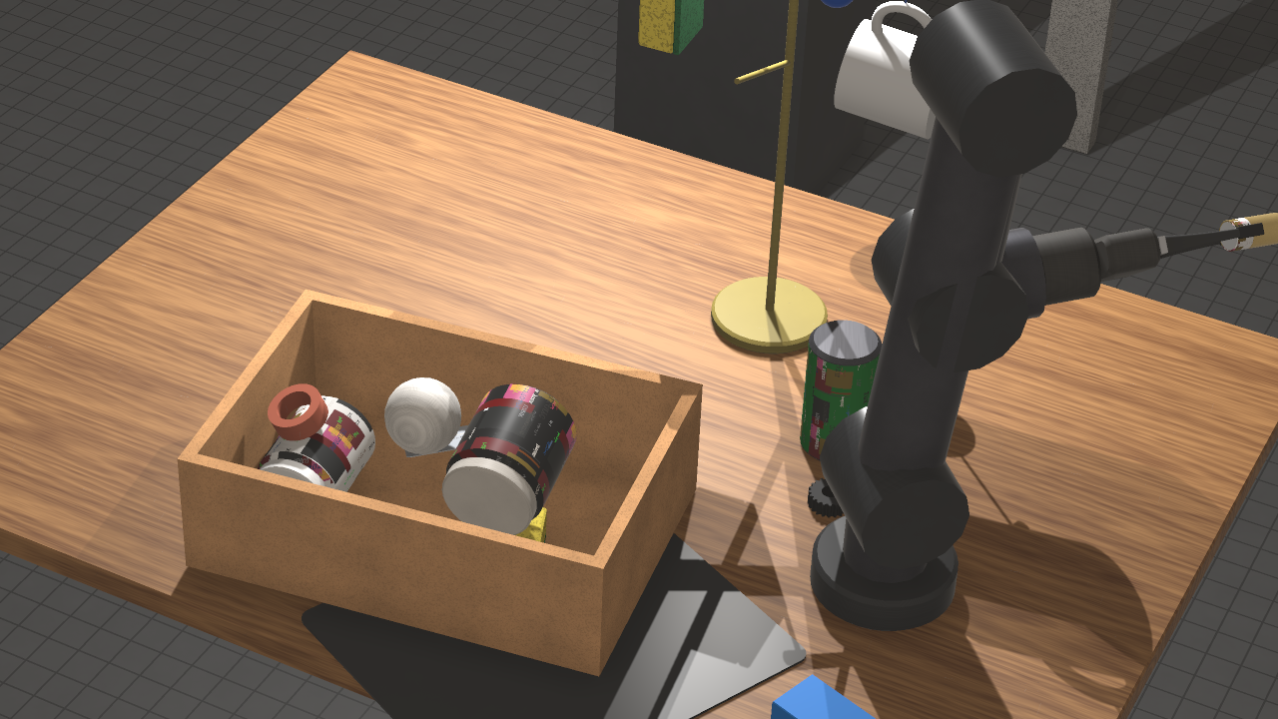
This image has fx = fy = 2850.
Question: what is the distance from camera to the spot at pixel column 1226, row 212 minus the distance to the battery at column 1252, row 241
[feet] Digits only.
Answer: 6.7

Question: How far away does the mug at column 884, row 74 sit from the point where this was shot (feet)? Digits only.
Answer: 8.3

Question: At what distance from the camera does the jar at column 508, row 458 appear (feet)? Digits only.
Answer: 7.8

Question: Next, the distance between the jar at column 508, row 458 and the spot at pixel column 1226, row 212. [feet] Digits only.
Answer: 7.5

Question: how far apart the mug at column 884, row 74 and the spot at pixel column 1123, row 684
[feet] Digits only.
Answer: 1.9

